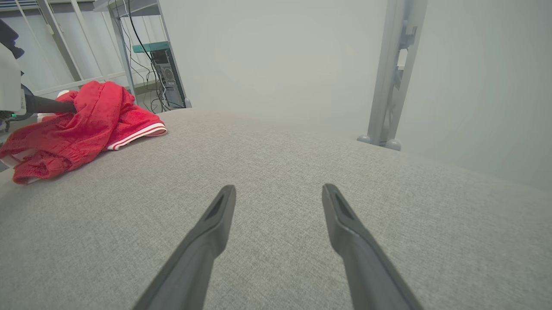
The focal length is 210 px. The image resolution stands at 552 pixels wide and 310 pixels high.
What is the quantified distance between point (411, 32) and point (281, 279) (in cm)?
56.1

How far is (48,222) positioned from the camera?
208 mm

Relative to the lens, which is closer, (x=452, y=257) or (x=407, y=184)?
(x=452, y=257)

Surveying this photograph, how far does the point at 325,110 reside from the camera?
0.656 meters

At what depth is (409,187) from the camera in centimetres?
21.1

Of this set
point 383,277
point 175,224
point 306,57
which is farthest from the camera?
point 306,57

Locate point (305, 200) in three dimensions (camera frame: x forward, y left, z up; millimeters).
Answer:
(199, -27, -27)

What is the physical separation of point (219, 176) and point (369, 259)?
0.662 feet

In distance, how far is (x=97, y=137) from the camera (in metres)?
0.318

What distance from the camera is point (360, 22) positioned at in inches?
19.19

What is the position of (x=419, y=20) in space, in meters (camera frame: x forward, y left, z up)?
(0.425, -0.297, 0.315)

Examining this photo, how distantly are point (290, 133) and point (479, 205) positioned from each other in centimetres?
25.4

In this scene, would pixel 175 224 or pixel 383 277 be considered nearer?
pixel 383 277

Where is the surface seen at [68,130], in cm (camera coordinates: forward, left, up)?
(29.5, 30.1, 6.0)

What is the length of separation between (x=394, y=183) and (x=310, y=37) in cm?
52.7

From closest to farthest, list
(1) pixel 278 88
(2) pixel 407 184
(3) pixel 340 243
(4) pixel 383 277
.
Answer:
1. (4) pixel 383 277
2. (3) pixel 340 243
3. (2) pixel 407 184
4. (1) pixel 278 88

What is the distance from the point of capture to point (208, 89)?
99.7 cm

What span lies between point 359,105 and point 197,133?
44.2cm

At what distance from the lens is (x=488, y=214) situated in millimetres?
175

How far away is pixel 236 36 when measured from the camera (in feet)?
2.422

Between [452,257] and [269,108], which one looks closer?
[452,257]

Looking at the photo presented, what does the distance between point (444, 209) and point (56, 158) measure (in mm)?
463

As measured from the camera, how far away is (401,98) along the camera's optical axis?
0.520 m
